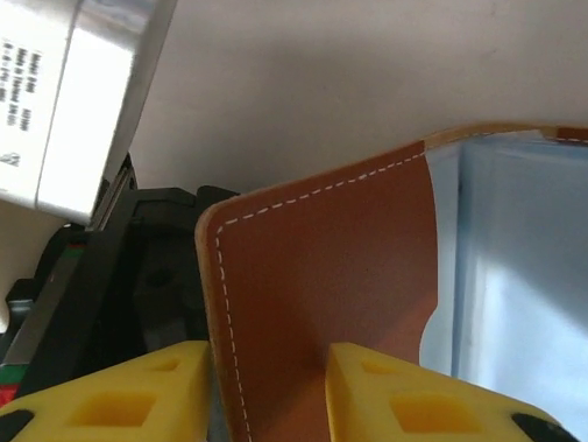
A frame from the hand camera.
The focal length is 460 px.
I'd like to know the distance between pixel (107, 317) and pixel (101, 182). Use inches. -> Approx. 1.3 in
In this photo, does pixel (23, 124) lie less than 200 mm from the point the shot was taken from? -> Yes
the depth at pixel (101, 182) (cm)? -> Approx. 7.5 cm
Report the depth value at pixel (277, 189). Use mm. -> Approx. 84 mm
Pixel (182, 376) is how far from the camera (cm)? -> Approx. 7.5 cm
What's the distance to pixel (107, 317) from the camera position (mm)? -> Approx. 93 mm
